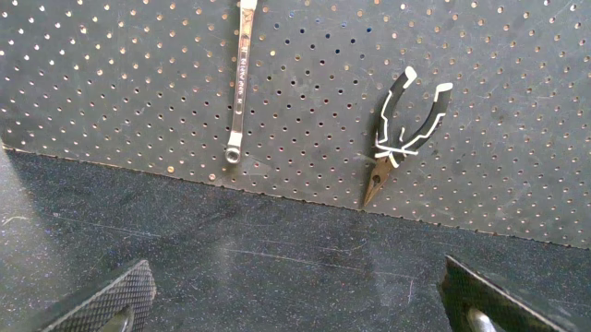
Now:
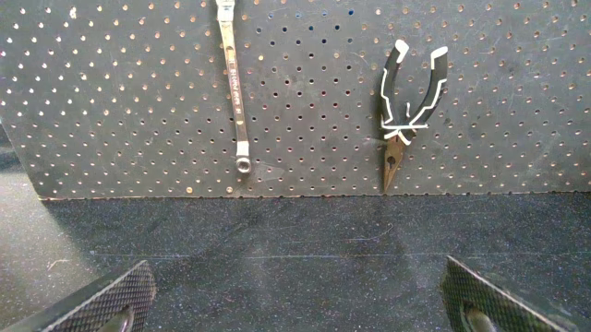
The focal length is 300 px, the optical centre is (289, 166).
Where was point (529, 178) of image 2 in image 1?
[496, 220]
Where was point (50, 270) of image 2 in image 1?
[5, 226]
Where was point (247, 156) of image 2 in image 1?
[238, 147]
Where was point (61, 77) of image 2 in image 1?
[58, 25]
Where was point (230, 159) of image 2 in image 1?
[219, 146]
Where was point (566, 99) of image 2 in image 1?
[542, 154]
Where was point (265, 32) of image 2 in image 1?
[282, 29]
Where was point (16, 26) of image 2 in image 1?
out of view
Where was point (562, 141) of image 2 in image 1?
[531, 192]
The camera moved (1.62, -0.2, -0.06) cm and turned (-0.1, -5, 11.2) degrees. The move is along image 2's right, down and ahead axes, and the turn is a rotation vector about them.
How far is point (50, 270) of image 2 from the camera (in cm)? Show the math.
Same point in image 1: (5, 226)
Lens distortion: small
Corrected for the turn = (5, 226) rotated by (0.1, 5, -11.2) degrees = (66, 269)
Shift in x = 66 - 50 = 16 px
Pixels from centre = 66 - 289 = -223 px
Depth = (focal length × move right - pixels from centre × move ahead) / shift = (300 × 1.62 - (-223) × (-0.06)) / 16 = (486 - 13.38) / 16 = 472.62 / 16 = 29.5 cm
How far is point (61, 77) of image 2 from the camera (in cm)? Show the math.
Same point in image 1: (58, 25)
Lens distortion: small
Corrected for the turn = (58, 25) rotated by (0.1, 5, -11.2) degrees = (76, 75)
Shift in x = 76 - 61 = 15 px
Pixels from centre = 76 - 289 = -213 px
Depth = (focal length × move right - pixels from centre × move ahead) / shift = (300 × 1.62 - (-213) × (-0.06)) / 15 = (486 - 12.78) / 15 = 473.22 / 15 = 31.5 cm
